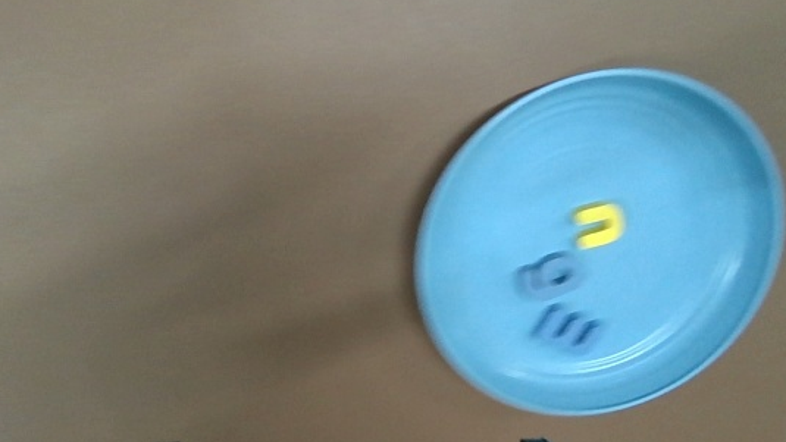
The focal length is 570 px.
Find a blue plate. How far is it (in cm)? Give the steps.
Location: (467, 313)
Edges: (420, 311), (778, 173)
Size in pixels = √((778 - 420)² + (311 - 173)²) = 384 px
Real size ≈ 19.9 cm
Distance = focal length × real size / size in pixels = 570 × 19.9 / 384 = 29.5 cm
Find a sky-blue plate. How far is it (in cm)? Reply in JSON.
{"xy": [563, 282], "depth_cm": 32.8}
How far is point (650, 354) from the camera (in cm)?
34.3
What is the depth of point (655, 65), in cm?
29.5
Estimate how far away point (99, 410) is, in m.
0.345
